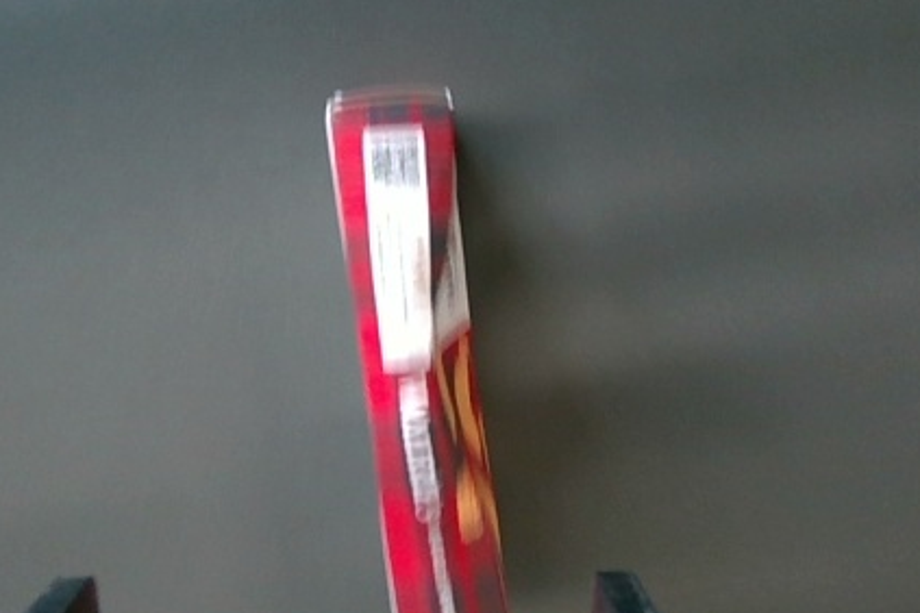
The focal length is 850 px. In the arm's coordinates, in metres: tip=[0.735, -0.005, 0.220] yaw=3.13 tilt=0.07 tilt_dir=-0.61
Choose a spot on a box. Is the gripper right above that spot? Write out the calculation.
Box: pixel (427, 407)
Going straight down, the gripper lands at: (384, 419)
Error right in the picture ≈ 0.014 m
Error up in the picture ≈ 0.004 m
Picture right, in the arm's axes = (cos(yaw), sin(yaw)) = (cos(3.13), sin(3.13)) = (-1.000, 0.012)
Picture up, in the arm's axes = (-sin(yaw), cos(yaw)) = (-0.012, -1.000)
Move = error right * picture right + error up * picture up = 0.014 * (-1.000, 0.012) + 0.004 * (-0.012, -1.000) = (-0.014, -0.004) m
Target = tip + move = (0.735, -0.005) + (-0.014, -0.004) = (0.721, -0.009) m
Length of the move = sqrt((-0.014)^2 + (-0.004)^2) = 0.015 m
Lined up (within 0.02 m)? 0.015 < 0.02, so yes
